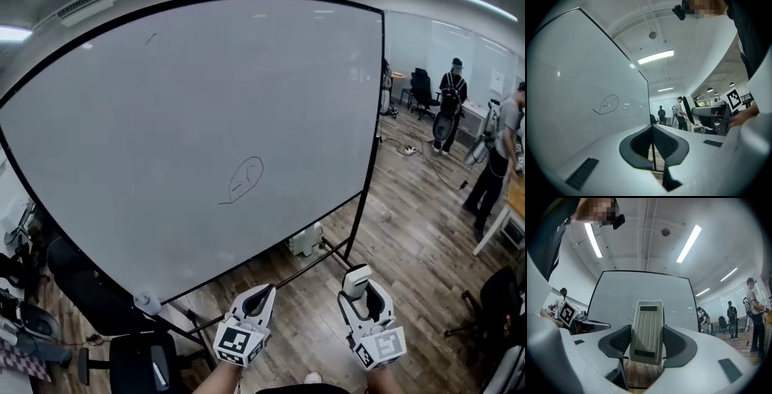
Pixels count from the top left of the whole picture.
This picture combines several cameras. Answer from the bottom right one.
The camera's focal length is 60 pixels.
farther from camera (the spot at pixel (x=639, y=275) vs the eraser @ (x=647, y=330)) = spot at pixel (x=639, y=275)
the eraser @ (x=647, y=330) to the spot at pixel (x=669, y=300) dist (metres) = 0.52
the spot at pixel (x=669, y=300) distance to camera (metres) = 0.58
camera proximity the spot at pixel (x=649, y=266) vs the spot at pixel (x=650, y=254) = spot at pixel (x=650, y=254)
